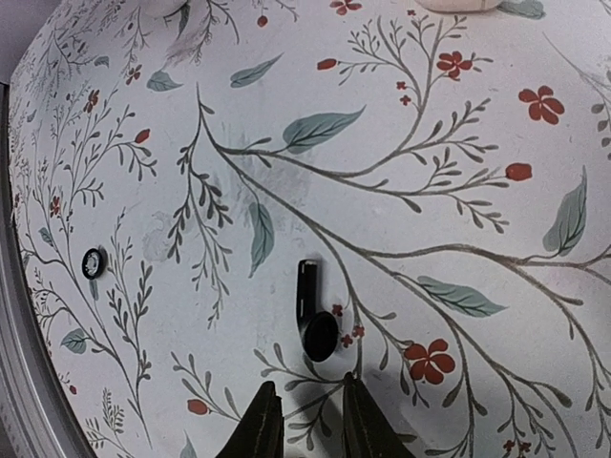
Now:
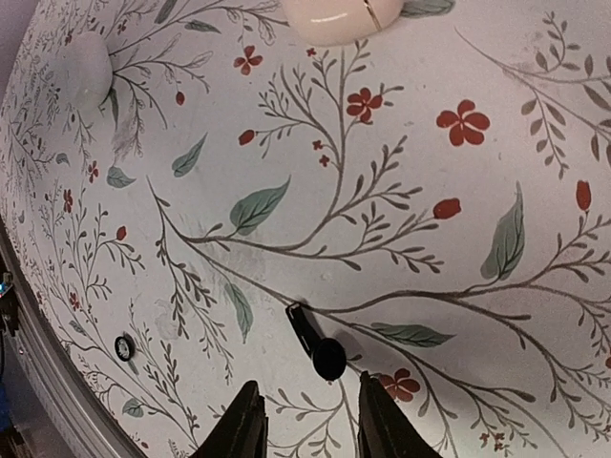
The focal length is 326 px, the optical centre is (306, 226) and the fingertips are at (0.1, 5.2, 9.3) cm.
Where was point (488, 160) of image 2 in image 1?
[560, 140]
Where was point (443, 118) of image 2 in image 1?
[525, 94]
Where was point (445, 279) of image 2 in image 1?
[507, 241]
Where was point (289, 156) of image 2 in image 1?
[369, 88]
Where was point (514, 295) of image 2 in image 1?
[570, 275]
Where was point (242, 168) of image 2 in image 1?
[313, 90]
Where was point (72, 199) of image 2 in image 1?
[97, 100]
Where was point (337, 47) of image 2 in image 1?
[437, 14]
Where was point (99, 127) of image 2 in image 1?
[158, 35]
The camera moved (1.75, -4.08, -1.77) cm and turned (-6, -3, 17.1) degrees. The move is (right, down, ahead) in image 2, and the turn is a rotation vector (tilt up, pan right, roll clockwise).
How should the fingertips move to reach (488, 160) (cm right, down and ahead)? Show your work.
Match in image 1: (560, 140)
Lens distortion: too large to triangulate
Estimated depth ~ 9.3 cm
Right of the camera ~ 5.9 cm
Down from the camera ~ -2.1 cm
Offset = (right, down, depth) - fingertips = (5.9, -2.1, 9.3) - (0.1, 5.2, 9.3) = (5.8, -7.3, 0.0) cm
Between the fingers? no
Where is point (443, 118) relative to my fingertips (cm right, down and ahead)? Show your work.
Match in image 1: (525, 94)
Lens distortion: too large to triangulate
Estimated depth ~ 9.8 cm
Right of the camera ~ 4.6 cm
Down from the camera ~ -3.6 cm
Offset = (right, down, depth) - fingertips = (4.6, -3.6, 9.8) - (0.1, 5.2, 9.3) = (4.5, -8.8, 0.5) cm
Between the fingers? no
